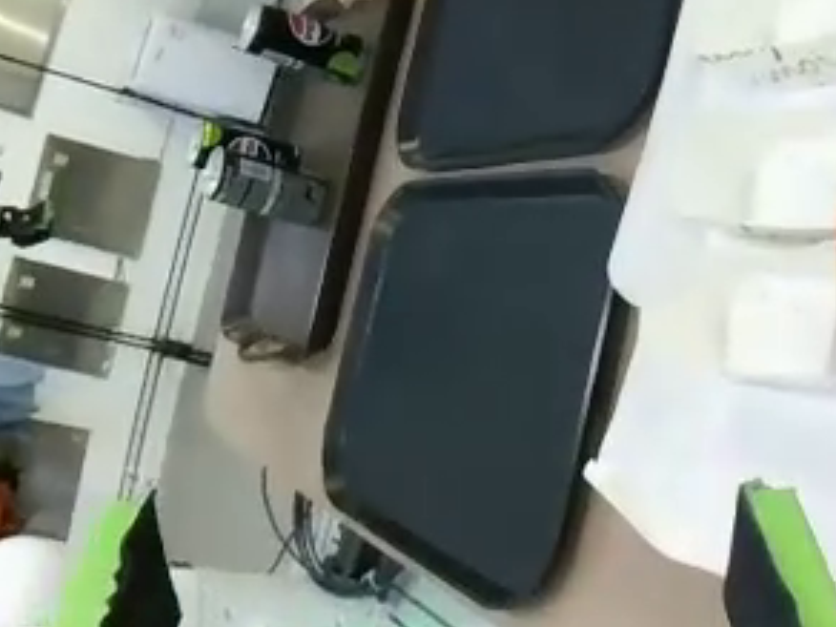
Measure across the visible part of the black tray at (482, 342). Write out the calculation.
Actual size ≈ 25.5 cm
Edges: (430, 567), (523, 174)
Size in the image = √((523 - 430)² + (567 - 174)²) = 404 px
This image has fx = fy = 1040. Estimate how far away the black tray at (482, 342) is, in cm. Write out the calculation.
Depth = focal length · actual size / size in the image = 1040 · 25.5 / 404 = 65.6 cm
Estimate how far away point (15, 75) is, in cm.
392.5
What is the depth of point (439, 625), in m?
0.87
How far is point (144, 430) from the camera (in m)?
4.03
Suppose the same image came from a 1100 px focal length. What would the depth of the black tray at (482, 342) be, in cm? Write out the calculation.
Depth = focal length · actual size / size in the image = 1100 · 25.5 / 404 = 69.4 cm
